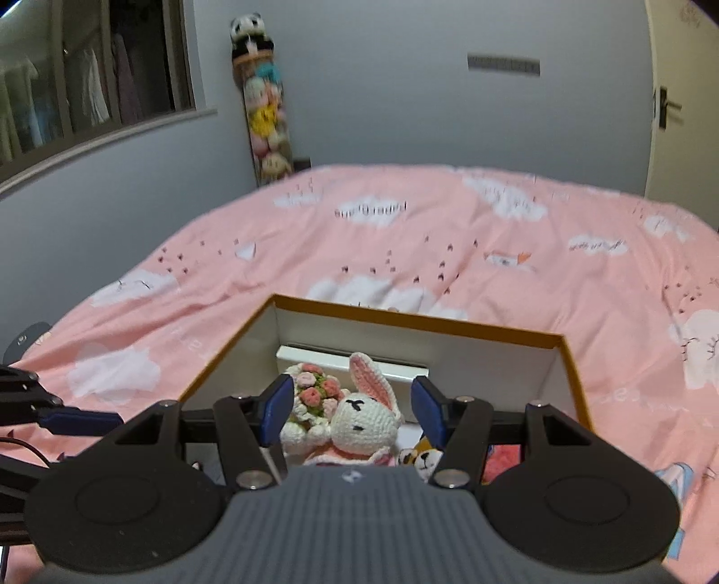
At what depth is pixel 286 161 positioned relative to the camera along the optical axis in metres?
2.126

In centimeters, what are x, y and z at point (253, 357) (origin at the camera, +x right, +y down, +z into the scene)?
(-9.7, 5.5, 31.1)

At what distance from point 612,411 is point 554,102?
77.28 inches

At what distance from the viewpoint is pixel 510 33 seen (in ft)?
4.262

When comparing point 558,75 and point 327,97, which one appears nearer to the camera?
point 558,75

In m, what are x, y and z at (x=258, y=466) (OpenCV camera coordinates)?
(-0.020, 0.035, 0.063)

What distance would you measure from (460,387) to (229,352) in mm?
228

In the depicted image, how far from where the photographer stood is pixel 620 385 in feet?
0.814

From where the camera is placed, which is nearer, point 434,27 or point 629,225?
point 629,225

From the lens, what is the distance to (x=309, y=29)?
1616 mm

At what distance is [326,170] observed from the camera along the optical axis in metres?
1.236

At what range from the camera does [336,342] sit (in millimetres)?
341

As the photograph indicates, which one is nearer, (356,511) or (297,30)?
(356,511)

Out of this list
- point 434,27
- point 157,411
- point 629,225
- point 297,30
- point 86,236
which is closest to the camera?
point 157,411

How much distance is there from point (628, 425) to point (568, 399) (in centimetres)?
7.3

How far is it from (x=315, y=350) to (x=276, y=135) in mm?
2047

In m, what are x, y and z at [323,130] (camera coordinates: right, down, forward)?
(-0.203, -1.128, 2.024)

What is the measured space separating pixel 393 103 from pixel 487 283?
178.8 cm

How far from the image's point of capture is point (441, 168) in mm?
920

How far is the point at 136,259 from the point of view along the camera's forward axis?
136.8cm

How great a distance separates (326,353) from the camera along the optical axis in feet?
1.145

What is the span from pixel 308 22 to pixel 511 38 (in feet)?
4.123

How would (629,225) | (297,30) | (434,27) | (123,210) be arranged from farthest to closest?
(297,30)
(434,27)
(123,210)
(629,225)
